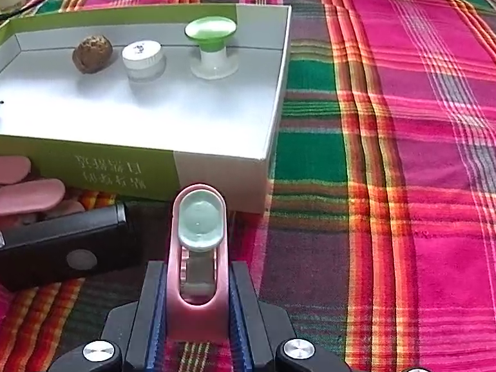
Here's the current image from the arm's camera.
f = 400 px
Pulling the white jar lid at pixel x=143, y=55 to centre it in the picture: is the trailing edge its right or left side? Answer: left
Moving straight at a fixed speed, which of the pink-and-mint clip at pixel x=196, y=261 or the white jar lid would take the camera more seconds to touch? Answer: the white jar lid
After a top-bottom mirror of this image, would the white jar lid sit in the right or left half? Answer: left
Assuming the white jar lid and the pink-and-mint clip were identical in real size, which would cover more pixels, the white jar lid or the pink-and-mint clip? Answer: the pink-and-mint clip
